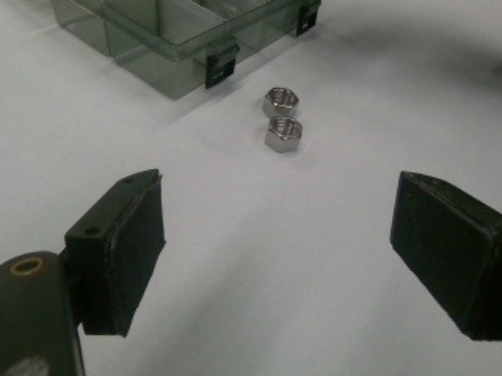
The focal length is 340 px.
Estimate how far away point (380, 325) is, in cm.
15.3
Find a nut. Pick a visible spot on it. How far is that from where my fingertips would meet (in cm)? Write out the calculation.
Where the fingertips would meet: at (274, 207), depth ≈ 11.2 cm
Nut: at (283, 132), depth ≈ 20.5 cm
Ahead = object depth − fingertip depth = 20.5 − 11.2 = 9.3 cm
Right of the fingertips ≈ 1.4 cm
Down from the fingertips ≈ -4.0 cm
Distance = √(ahead² + right² + down²) = √(9.3² + 1.4² + (-4.0)²) = 10.2 cm
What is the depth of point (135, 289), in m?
0.08
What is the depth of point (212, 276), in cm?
15.6
